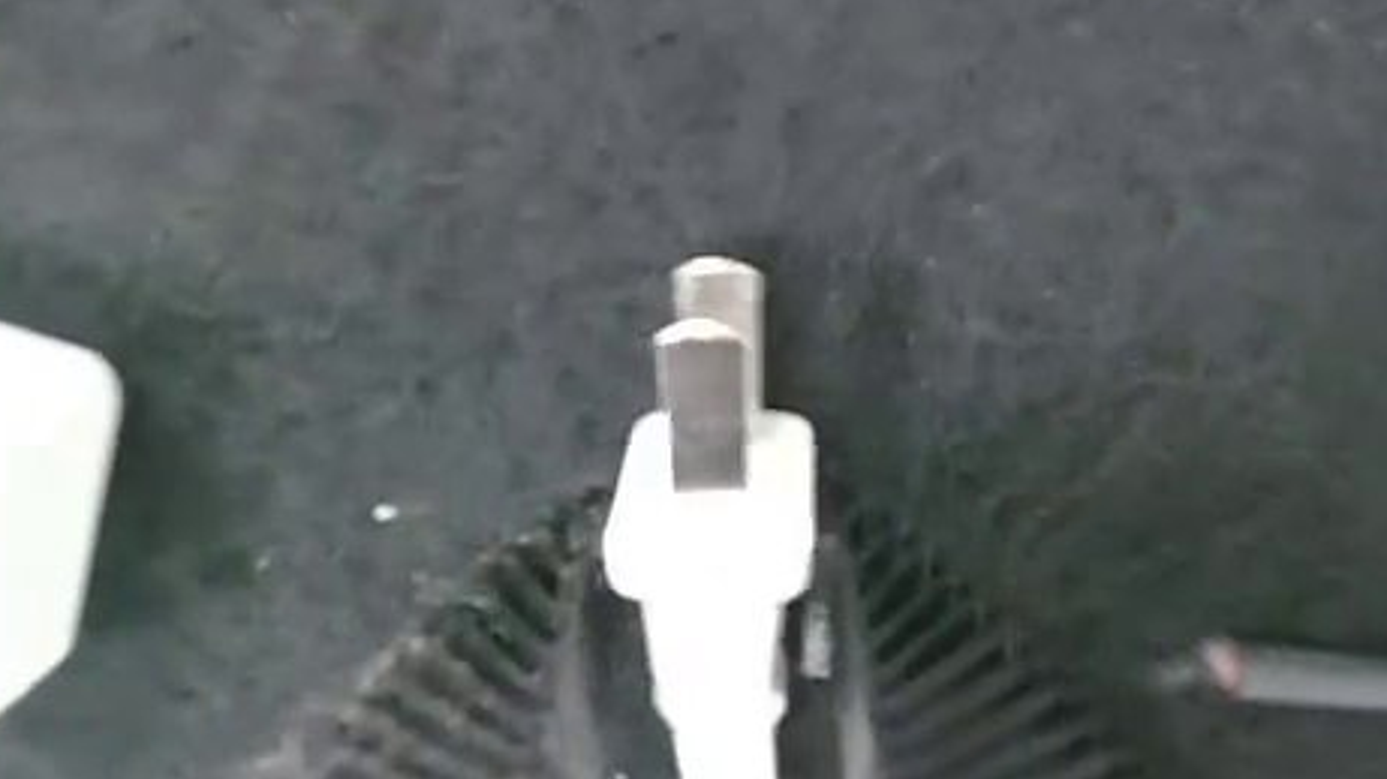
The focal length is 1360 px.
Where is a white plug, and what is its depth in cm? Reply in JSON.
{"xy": [714, 512], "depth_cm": 10.7}
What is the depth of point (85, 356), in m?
0.111
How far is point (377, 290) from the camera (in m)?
0.110
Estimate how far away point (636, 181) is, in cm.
10.7
